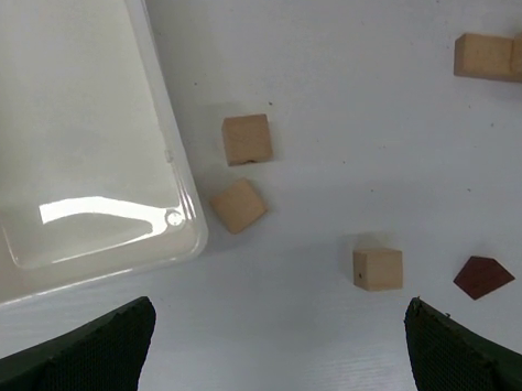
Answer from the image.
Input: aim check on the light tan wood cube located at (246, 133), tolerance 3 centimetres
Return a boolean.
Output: False
